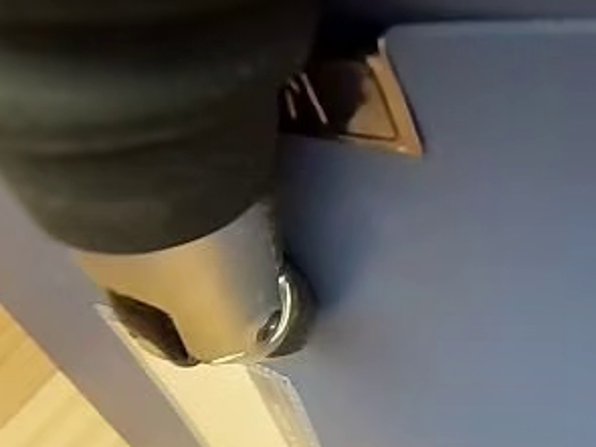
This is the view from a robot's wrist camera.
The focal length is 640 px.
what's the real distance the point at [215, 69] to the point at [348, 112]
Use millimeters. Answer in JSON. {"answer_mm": 17}
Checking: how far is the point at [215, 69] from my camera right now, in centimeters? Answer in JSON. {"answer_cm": 6.3}
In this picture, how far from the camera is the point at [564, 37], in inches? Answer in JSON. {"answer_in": 2.1}
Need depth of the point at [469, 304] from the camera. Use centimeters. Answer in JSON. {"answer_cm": 9.0}
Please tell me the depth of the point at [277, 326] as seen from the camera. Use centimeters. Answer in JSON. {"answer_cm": 11.2}
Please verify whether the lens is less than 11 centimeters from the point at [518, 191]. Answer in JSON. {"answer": true}
